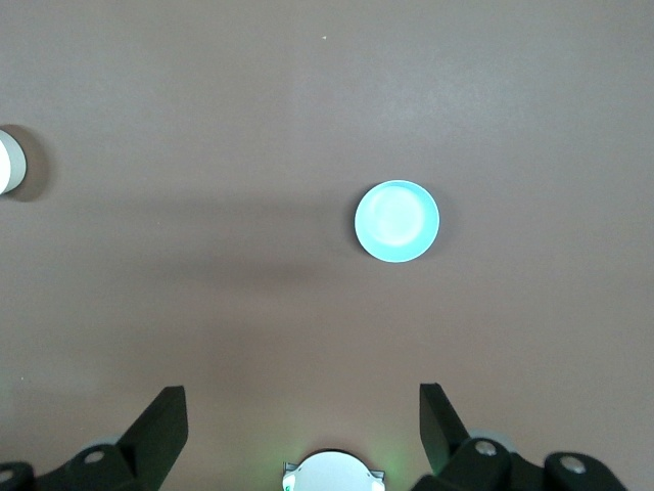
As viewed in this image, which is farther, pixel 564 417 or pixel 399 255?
pixel 564 417

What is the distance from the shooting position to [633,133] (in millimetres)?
555

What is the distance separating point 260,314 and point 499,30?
1.822ft

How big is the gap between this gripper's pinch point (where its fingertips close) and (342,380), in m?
0.56

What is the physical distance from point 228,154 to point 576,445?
0.78m

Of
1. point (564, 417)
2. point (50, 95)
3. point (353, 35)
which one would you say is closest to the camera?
point (353, 35)

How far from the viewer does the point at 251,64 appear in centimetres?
56.8

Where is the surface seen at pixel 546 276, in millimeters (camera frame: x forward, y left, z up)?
(618, -341, -47)

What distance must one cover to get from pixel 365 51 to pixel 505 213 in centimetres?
31.4

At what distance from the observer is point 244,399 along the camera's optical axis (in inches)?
28.22

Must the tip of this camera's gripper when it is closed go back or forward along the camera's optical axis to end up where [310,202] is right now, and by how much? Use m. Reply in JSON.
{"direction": "forward", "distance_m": 0.451}

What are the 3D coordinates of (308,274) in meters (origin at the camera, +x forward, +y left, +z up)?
(0.646, 0.035, -0.045)

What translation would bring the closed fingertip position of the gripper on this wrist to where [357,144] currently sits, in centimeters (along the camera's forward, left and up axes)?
(42.4, -5.2, 21.2)

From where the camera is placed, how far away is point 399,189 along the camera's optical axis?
0.59 metres

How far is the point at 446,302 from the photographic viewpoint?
64.2 cm

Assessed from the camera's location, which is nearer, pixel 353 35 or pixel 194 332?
pixel 353 35

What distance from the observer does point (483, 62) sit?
54.6 centimetres

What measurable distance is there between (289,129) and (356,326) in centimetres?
33.4

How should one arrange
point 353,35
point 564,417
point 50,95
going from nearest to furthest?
point 353,35 < point 50,95 < point 564,417

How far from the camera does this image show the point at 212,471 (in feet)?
2.52

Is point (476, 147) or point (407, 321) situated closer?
point (476, 147)

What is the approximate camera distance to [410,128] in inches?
22.67

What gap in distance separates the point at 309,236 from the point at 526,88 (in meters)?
0.38

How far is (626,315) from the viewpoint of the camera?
24.61 inches

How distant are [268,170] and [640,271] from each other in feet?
1.95

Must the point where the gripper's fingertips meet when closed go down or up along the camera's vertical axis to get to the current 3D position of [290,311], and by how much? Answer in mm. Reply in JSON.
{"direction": "down", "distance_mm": 48}

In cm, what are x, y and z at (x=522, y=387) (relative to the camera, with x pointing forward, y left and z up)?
(67.1, -33.0, -23.9)
